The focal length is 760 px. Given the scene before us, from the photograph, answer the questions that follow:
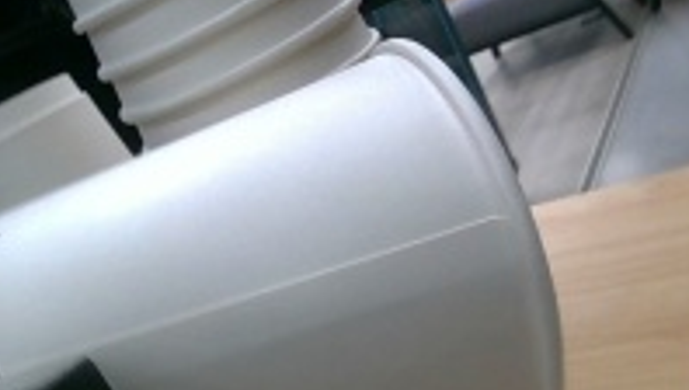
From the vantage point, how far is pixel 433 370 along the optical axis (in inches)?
4.95

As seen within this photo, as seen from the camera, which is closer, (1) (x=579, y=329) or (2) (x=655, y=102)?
(1) (x=579, y=329)

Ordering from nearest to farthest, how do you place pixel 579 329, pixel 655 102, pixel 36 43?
1. pixel 579 329
2. pixel 36 43
3. pixel 655 102

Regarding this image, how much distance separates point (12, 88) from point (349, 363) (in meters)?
1.397

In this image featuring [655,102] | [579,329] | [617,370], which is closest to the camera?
[617,370]

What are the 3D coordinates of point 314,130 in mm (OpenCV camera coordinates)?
(-5, -11, 134)

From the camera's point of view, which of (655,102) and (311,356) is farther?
(655,102)

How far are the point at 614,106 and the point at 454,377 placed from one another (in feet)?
8.810

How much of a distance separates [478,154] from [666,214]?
417 millimetres

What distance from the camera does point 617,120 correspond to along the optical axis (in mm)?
2520

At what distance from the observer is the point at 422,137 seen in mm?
128

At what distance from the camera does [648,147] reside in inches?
87.62

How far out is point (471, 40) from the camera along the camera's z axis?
3.399 meters

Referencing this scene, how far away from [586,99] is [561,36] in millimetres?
1128

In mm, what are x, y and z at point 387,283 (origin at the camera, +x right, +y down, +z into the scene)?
(7, 14, 122)

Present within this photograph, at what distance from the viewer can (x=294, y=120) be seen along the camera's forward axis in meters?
0.138

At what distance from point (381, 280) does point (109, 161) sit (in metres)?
0.201

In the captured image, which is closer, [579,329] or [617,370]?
[617,370]

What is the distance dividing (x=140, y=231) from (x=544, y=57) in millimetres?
3732

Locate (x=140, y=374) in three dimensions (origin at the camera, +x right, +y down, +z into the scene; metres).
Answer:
(-0.033, 0.029, 0.121)

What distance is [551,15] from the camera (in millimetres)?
3330

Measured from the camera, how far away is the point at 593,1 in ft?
10.765

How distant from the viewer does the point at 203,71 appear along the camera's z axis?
211mm
